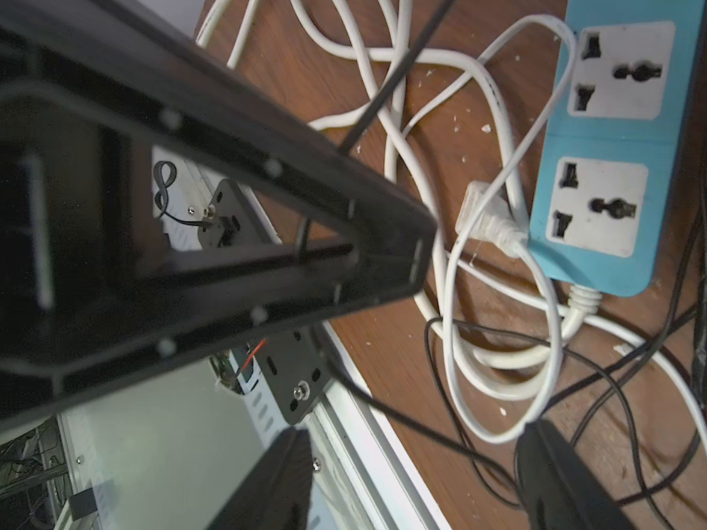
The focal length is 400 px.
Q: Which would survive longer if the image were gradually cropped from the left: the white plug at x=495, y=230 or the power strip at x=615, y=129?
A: the power strip
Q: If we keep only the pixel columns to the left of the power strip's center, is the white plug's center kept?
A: yes
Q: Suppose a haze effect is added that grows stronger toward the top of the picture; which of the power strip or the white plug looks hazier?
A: the power strip
